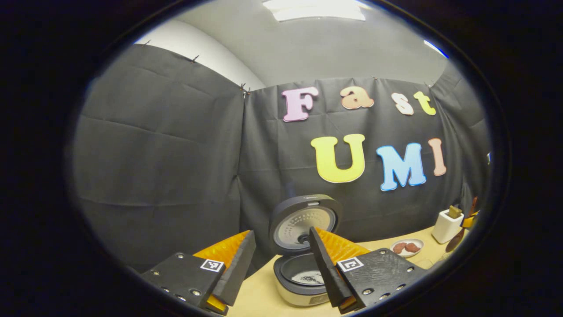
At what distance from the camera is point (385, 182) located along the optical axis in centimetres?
69.2

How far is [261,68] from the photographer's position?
2296 mm

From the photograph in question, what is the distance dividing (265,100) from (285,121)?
0.344 metres

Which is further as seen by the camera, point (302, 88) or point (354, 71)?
point (354, 71)

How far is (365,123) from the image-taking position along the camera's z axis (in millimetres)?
817

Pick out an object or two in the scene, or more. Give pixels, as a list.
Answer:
- rice cooker [303, 282]

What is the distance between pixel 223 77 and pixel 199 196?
1123mm

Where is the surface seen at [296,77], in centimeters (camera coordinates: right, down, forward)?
(29.7, -201.8, 254.0)

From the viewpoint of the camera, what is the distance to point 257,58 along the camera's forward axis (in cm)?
195.5

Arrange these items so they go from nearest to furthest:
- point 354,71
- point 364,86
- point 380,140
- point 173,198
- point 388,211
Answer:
1. point 173,198
2. point 388,211
3. point 380,140
4. point 364,86
5. point 354,71

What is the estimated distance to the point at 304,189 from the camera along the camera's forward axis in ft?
2.803

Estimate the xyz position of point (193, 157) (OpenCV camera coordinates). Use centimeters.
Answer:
(-51.4, -1.5, 69.8)

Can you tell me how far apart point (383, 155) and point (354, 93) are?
584mm

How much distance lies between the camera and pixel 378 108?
2.618 ft

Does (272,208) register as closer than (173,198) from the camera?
No

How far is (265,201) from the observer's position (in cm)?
91.6

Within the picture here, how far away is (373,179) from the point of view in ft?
2.390

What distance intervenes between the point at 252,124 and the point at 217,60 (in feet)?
4.834
